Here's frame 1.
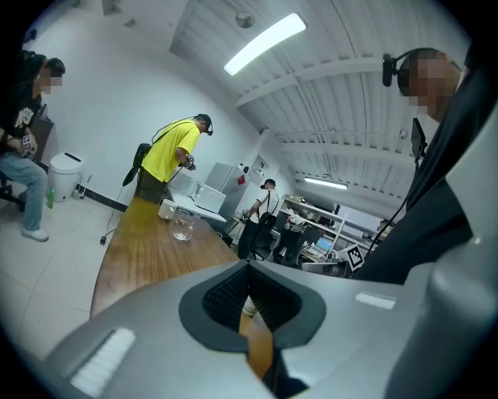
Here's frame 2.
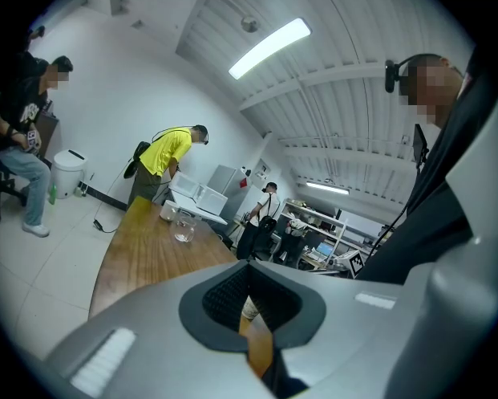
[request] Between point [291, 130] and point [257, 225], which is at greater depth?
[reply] point [291, 130]
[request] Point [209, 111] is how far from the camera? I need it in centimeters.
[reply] 183 centimetres
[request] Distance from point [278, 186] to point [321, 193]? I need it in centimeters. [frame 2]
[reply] 153 centimetres
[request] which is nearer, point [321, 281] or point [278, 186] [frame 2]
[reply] point [321, 281]
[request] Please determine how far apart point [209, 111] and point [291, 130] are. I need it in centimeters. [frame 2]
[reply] 168 centimetres
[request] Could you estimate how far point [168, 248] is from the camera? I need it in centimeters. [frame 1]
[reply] 41 centimetres
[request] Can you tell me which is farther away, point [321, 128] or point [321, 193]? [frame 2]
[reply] point [321, 193]
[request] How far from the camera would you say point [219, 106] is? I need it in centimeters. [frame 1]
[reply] 191 centimetres
